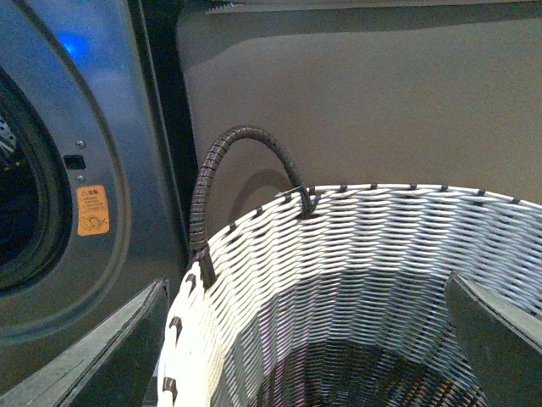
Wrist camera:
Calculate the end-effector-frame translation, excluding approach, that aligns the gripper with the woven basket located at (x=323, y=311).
Move the gripper 0.058 m right and 0.262 m down.
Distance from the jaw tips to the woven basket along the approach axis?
Close to 0.232 m.
